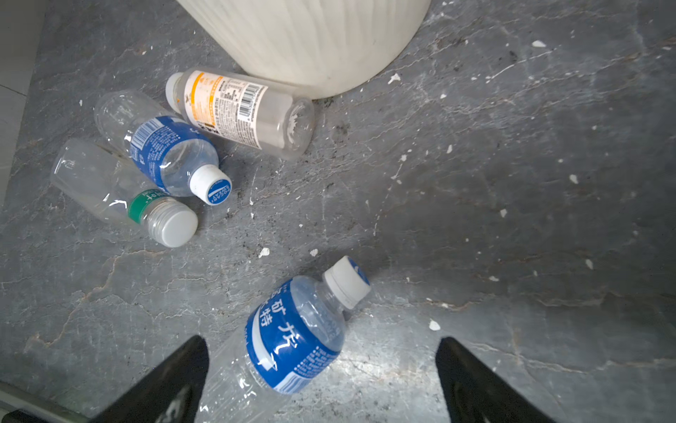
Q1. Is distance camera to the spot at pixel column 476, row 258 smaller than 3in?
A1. No

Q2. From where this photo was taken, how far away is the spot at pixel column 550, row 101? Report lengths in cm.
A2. ~18.2cm

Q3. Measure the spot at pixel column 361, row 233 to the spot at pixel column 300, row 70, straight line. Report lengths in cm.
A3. ~13.8cm

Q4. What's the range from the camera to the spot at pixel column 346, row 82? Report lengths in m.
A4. ~0.216m

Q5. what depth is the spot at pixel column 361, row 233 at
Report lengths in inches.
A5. ~8.3in

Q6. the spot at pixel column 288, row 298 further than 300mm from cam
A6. No

